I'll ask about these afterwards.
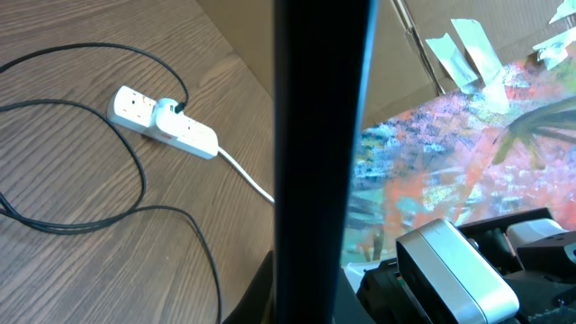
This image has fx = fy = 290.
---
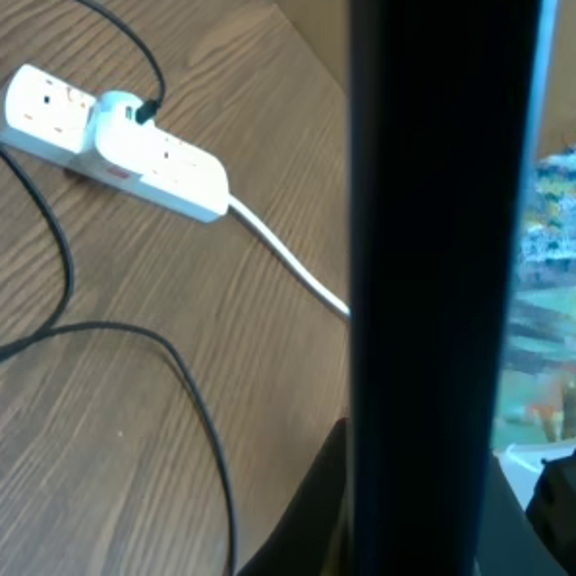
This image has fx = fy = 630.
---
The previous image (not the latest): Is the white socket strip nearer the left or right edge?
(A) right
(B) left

B

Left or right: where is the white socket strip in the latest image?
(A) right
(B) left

B

